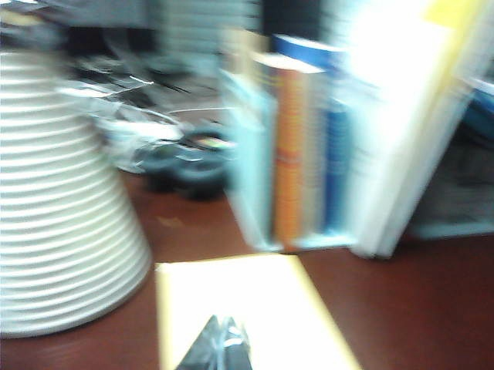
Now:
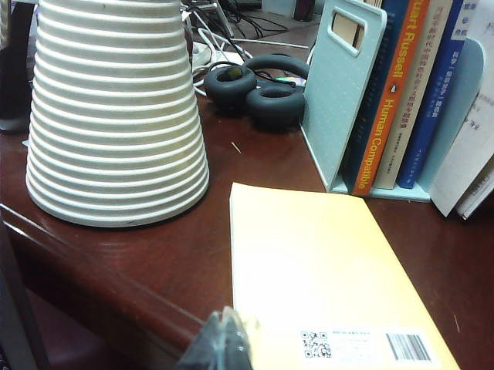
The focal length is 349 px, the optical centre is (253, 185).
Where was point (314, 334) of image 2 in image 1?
out of view
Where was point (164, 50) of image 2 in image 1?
[82, 163]
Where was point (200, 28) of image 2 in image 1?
[137, 107]
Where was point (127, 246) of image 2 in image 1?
[67, 350]
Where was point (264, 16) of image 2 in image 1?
[198, 82]
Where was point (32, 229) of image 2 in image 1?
out of view
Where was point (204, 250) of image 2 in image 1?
[143, 340]
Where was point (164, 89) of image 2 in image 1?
[85, 197]
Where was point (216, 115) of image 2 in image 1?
[155, 193]
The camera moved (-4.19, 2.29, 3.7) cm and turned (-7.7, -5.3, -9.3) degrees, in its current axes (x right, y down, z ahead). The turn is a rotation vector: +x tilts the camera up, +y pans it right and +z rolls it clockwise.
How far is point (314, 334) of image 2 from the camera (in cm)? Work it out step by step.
Same point in image 1: out of view, so can't triangulate
Depth ≈ 22.1 cm
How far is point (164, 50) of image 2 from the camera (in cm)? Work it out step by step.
Same point in image 1: (82, 163)
Lens distortion: small
With the camera's turn undone = (82, 163) rotated by (7.7, 5.3, 9.3) degrees = (126, 93)
Disparity in y = 93 - 50 = 43 px
Pixels from centre = 93 - 185 = -92 px
Depth = (focal length · move down - pixels from centre · move ahead) / disparity = (349 · 2.29 - (-92) · 3.7) / 43 = (799.21 - (-340.4)) / 43 = 1139.61 / 43 = 26.5 cm
